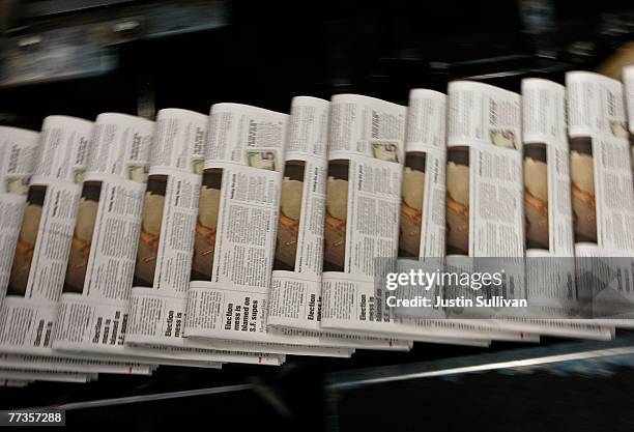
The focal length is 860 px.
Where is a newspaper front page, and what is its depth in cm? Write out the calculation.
Location: (550, 216)
Endpoints: (540, 79), (556, 334)
Span in the image = √((556 - 540)² + (334 - 79)²) = 256 px
Actual span ≈ 32.0 cm
Distance from the camera = focal length · actual span / span in the image = 860 · 32.0 / 256 = 107.5 cm
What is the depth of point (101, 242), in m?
1.10
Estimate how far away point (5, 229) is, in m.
1.14
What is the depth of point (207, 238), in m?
1.09
